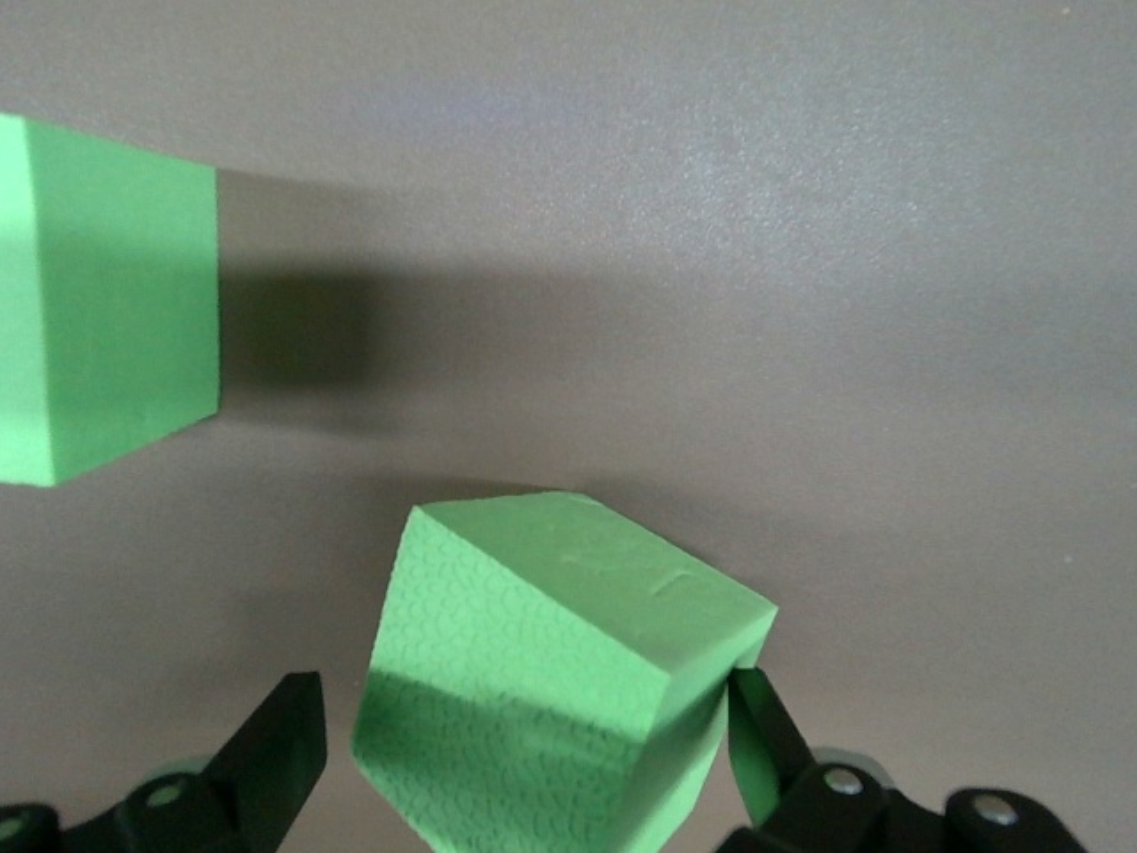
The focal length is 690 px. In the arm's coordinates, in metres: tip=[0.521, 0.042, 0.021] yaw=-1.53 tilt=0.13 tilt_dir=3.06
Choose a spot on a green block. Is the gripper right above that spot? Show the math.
Green block: at (109, 223)
Where the gripper would land: (527, 679)
Offset right in the picture ≈ -0.075 m
Offset up in the picture ≈ 0.105 m
Picture right, in the arm's axes = (cos(yaw), sin(yaw)) = (cos(-1.53), sin(-1.53)) = (0.041, -0.999)
Picture up, in the arm's axes = (-sin(yaw), cos(yaw)) = (0.999, 0.041)
Move = offset right × picture right + offset up × picture up = -0.075 × (0.041, -0.999) + 0.105 × (0.999, 0.041) = (0.102, 0.079) m
New position = tip + move = (0.521, 0.042) + (0.102, 0.079) = (0.623, 0.121) m
Distance to move = √(0.102² + 0.079²) = 0.129 m
Lined up (within 0.02 m)? 0.129 ≥ 0.02, so no
